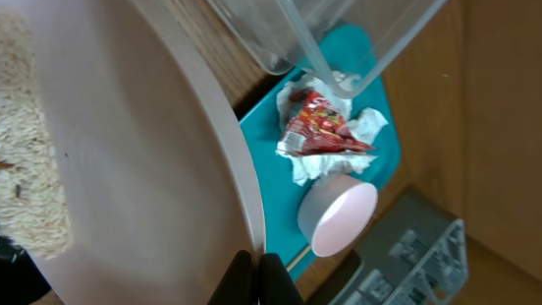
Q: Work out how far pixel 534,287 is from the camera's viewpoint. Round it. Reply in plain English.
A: The range from the camera to pixel 534,287 is 98 cm.
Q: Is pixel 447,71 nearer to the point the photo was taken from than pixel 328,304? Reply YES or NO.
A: YES
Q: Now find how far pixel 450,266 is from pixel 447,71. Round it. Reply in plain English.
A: The actual distance between pixel 447,71 and pixel 450,266 is close to 63 cm.
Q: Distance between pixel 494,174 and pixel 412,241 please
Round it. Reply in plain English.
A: Measured point to point, pixel 494,174 and pixel 412,241 are 29 cm apart.
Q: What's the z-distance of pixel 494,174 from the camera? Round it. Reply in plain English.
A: The depth of pixel 494,174 is 71 cm.
